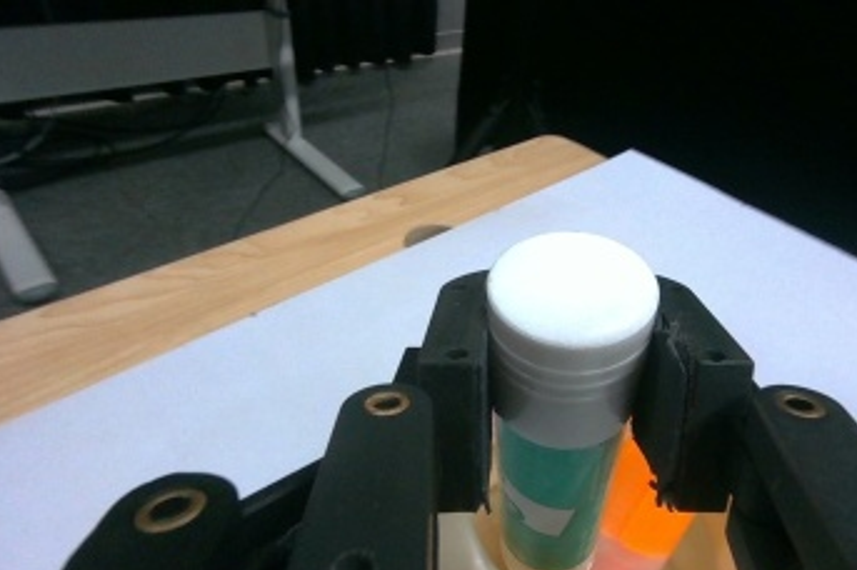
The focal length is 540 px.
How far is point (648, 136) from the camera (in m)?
1.27
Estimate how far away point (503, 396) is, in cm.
9.5
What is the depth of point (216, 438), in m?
0.25
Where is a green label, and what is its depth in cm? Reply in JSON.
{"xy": [555, 481], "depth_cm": 10.5}
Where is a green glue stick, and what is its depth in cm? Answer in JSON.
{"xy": [573, 293], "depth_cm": 8.9}
